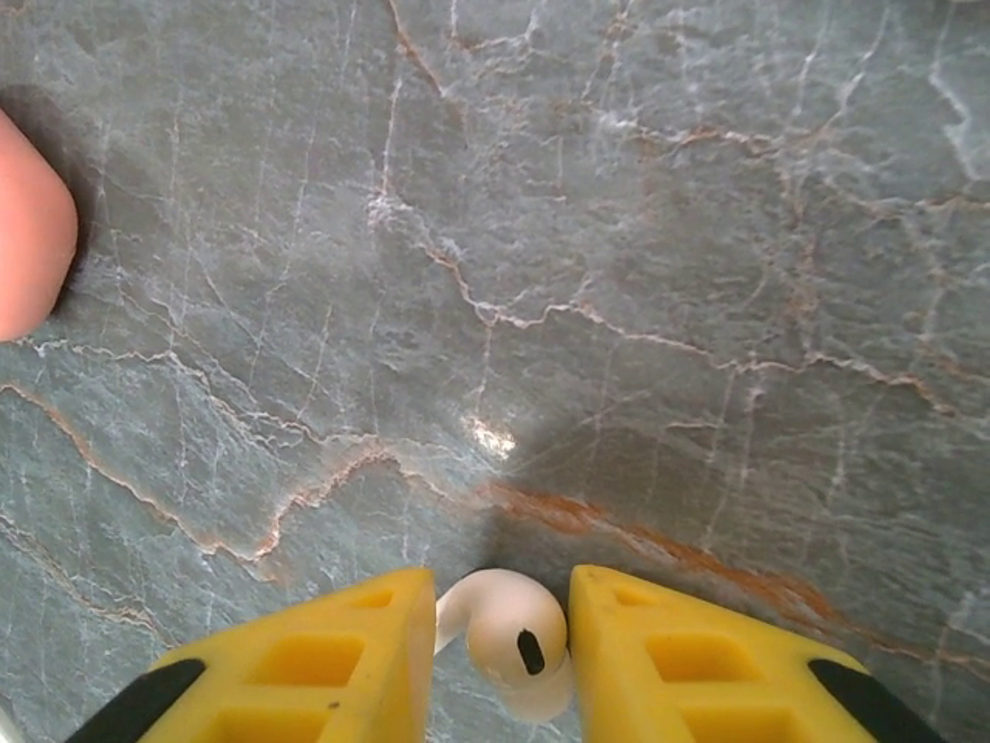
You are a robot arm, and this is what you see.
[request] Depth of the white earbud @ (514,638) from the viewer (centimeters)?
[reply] 8.6 cm.
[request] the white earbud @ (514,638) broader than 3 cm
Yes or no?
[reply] No.
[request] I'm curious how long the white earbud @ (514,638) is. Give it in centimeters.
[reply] 2.4 cm.
